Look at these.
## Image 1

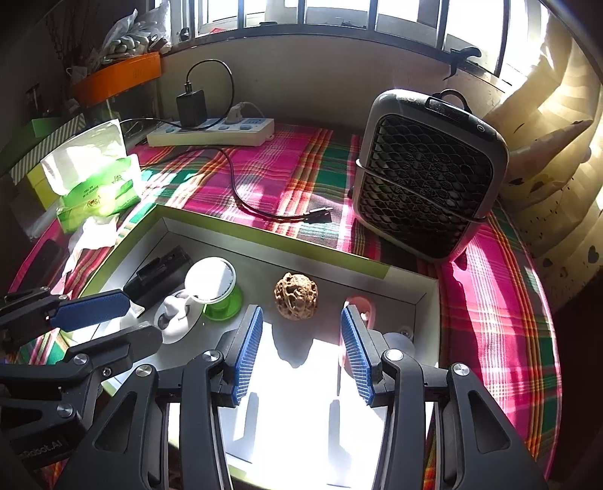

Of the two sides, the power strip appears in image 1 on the left.
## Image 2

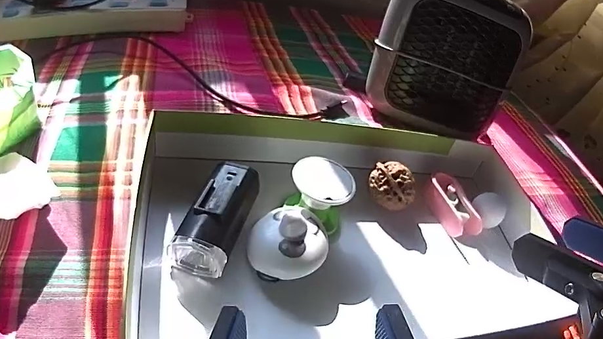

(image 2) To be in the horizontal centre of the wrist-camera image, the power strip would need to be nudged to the right.
